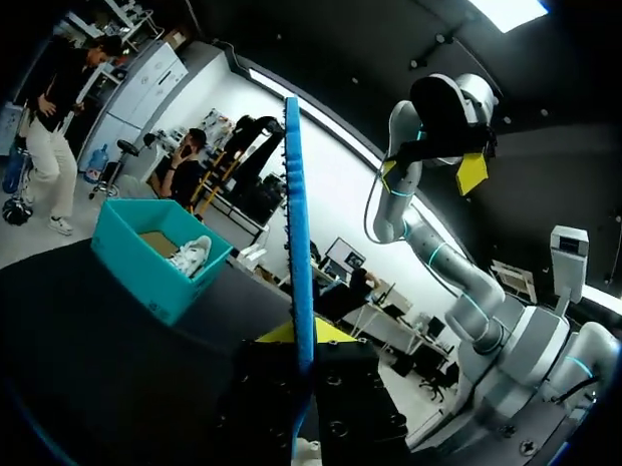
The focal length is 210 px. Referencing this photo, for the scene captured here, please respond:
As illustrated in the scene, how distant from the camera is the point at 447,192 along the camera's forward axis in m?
3.10

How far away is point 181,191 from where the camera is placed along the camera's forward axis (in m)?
1.47

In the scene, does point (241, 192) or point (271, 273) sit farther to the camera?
point (271, 273)

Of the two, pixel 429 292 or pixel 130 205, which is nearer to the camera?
pixel 130 205

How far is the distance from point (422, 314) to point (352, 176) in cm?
318.4

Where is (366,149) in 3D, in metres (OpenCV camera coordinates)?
(0.828, -1.240, 2.909)

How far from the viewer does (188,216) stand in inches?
26.39

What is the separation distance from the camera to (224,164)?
2440 millimetres

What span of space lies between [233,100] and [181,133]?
1042mm

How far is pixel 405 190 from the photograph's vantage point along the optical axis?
0.54 meters

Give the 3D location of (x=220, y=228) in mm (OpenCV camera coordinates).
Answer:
(-1412, -68, 3093)

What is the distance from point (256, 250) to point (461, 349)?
2.73 metres

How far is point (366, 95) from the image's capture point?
107.20 inches

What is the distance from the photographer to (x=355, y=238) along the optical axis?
344.1cm

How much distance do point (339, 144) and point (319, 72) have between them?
51.11 inches

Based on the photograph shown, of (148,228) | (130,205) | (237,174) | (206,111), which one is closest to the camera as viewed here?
(130,205)

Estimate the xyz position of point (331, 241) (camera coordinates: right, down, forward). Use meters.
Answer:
(0.329, 0.128, 3.383)

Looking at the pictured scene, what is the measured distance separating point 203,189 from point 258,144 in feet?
3.50

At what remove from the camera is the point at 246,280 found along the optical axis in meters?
0.90

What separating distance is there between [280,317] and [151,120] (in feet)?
10.54

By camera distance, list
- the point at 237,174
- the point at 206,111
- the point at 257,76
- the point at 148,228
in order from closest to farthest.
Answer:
the point at 148,228 → the point at 237,174 → the point at 257,76 → the point at 206,111

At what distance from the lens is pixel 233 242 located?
10.323ft

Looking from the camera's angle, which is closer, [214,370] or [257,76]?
[214,370]
